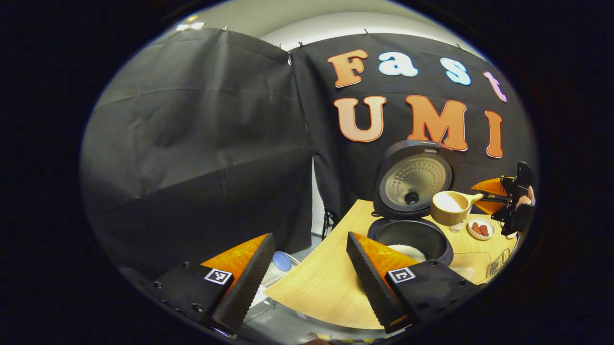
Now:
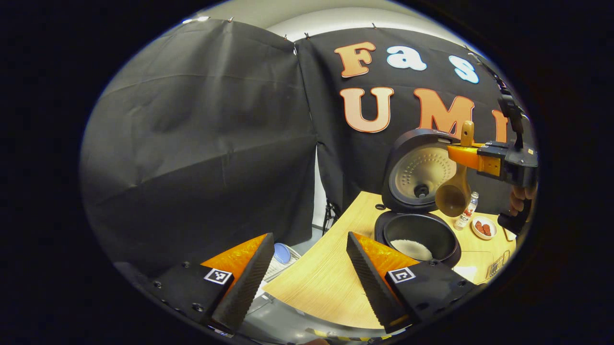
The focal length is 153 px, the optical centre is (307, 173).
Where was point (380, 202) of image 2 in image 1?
[373, 210]
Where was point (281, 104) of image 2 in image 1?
[277, 116]
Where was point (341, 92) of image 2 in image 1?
[335, 102]
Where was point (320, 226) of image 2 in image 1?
[319, 234]
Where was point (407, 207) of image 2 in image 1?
[398, 214]
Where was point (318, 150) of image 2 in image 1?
[315, 160]
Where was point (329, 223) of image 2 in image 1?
[327, 230]
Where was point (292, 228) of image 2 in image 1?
[292, 236]
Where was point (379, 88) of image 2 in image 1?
[372, 97]
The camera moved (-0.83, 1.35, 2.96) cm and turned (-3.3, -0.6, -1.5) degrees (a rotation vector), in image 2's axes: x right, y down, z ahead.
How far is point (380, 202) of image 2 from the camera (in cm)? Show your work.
Same point in image 1: (373, 210)
Lens distortion: too large to triangulate
Depth ≈ 77.4 cm
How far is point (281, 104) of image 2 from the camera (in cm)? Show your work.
Same point in image 1: (277, 116)
Lens distortion: too large to triangulate
Depth ≈ 74.9 cm
